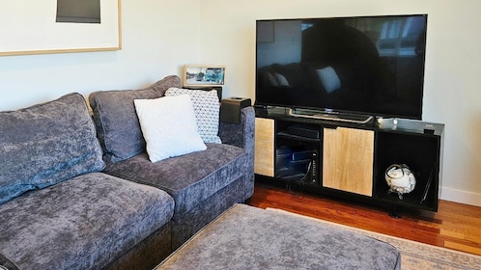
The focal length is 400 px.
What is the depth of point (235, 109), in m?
2.885
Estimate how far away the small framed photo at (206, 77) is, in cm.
370.3
